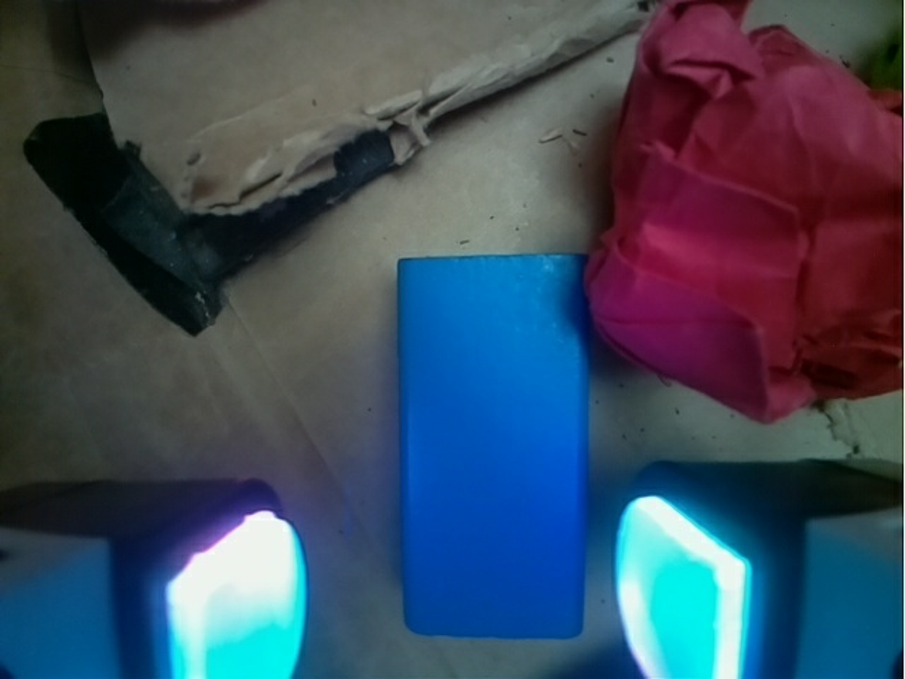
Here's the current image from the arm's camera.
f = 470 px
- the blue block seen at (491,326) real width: 2.9 cm.
